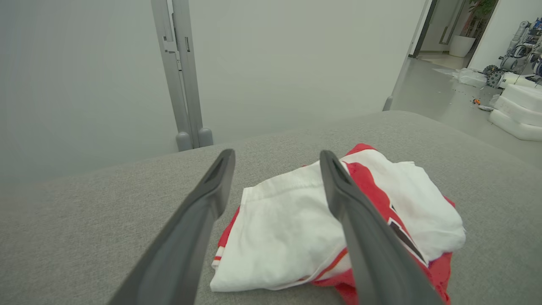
From the camera, how far is the garment @ 297,220?
[A] 6.2in
[B] 9.2in
[A] 6.2in
camera to point 261,94 distance pls
[A] 26.8in
[B] 40.2in
[A] 26.8in
Work out how far point 134,55 is from the camera's viewpoint.
[A] 9.1in
[B] 18.3in
[B] 18.3in
is point 146,142 behind point 95,122 depth-wise
[A] No
[B] Yes
[B] Yes
depth of point 53,134
[A] 33.7in
[B] 18.0in
[B] 18.0in
